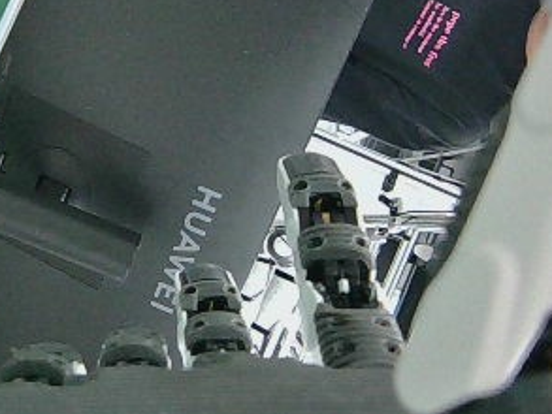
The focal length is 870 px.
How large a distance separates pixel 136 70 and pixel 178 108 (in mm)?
41

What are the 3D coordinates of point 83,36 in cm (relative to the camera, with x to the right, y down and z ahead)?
(-14.0, -12.5, 62.2)

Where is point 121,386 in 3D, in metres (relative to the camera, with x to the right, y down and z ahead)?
(-0.017, 0.020, 0.097)

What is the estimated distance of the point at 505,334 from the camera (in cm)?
7.6

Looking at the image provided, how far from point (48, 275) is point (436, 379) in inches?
24.53

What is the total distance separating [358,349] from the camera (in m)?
0.187

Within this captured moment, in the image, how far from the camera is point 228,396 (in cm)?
9.6

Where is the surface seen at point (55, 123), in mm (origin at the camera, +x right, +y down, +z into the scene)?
(-164, -62, 637)

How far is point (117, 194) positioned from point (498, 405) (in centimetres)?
58.5

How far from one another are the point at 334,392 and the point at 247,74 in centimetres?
53.1

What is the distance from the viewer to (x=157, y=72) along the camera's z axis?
2.040 feet

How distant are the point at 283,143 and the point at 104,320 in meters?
0.196

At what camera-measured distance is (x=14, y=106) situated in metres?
0.638

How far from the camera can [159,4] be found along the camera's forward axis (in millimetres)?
613

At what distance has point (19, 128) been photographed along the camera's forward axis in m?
0.642

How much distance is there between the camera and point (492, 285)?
77 mm

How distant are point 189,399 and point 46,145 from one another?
57.6 cm

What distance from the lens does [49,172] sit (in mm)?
646
